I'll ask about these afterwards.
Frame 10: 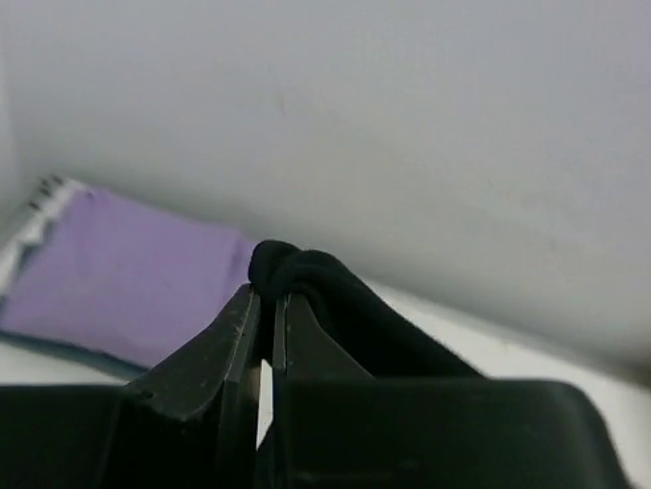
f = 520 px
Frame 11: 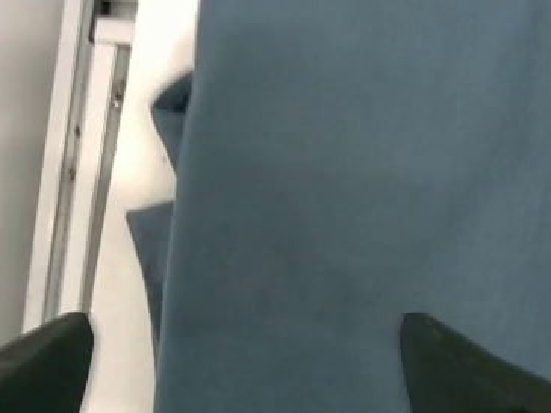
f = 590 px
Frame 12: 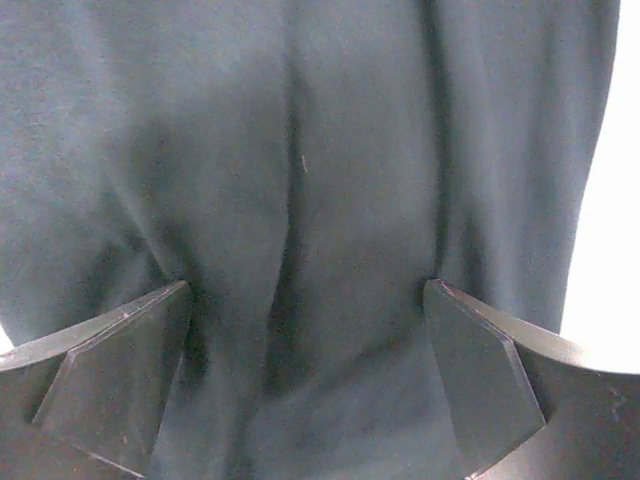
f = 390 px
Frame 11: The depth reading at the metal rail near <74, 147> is 27 cm.
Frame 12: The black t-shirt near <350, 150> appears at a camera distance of 13 cm.
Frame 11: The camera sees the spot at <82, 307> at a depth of 25 cm.
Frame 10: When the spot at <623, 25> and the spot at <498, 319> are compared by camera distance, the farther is the spot at <498, 319>.
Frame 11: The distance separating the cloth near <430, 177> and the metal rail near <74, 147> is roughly 15 cm.
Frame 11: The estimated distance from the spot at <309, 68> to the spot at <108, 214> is 10 cm.
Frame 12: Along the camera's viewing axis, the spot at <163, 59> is 12 cm out.
